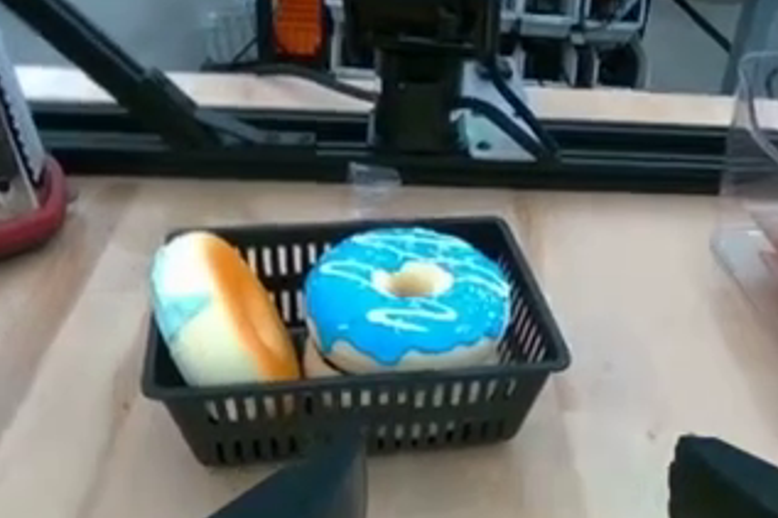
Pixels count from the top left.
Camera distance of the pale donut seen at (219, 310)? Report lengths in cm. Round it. 29 cm
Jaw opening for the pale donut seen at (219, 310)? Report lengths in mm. 43 mm
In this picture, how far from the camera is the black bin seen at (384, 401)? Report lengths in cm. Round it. 29 cm
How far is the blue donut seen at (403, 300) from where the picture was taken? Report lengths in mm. 306 mm
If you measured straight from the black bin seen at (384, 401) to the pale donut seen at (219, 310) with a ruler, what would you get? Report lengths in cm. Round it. 7 cm
